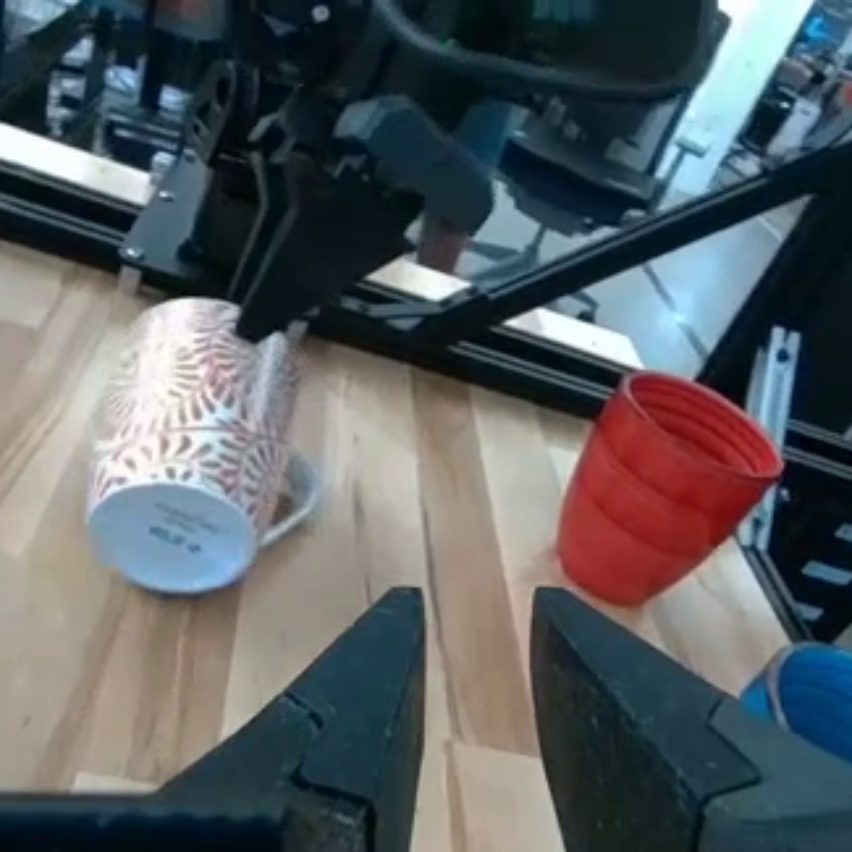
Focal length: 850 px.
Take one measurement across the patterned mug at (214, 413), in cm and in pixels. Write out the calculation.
Physical size ≈ 12.3 cm
Edges: (190, 593), (230, 305)
Size in pixels = √((230 − 190)² + (593 − 305)²) = 291 px
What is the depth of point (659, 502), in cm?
40.3
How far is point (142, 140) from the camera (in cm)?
256.3
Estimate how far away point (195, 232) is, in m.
0.544
